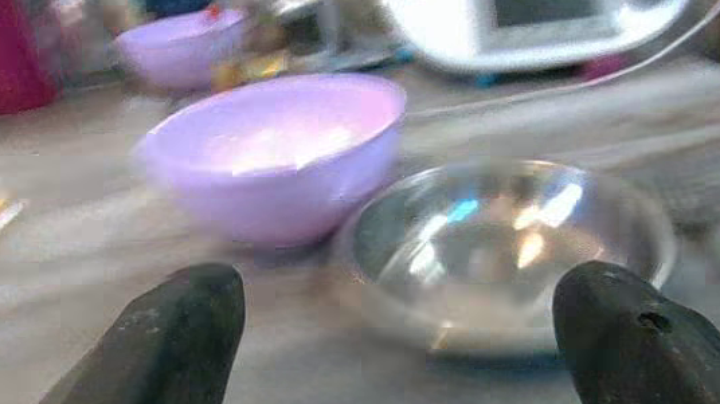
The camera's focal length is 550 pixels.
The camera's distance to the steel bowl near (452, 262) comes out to 25.6 cm.
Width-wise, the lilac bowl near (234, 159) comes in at 11.2 cm.
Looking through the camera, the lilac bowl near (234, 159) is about 32.7 cm away.
